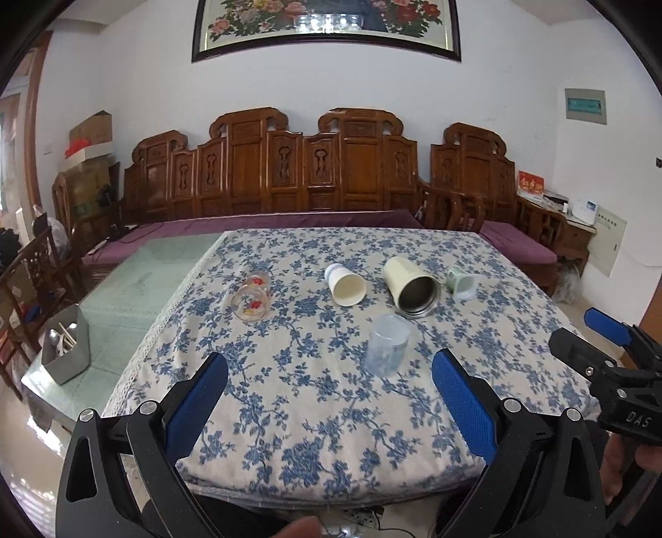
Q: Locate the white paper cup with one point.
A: (346,286)
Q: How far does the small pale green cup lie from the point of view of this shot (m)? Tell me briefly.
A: Roughly 0.52 m from the viewpoint.
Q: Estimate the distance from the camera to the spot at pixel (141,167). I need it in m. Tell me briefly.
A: Roughly 1.36 m from the viewpoint.
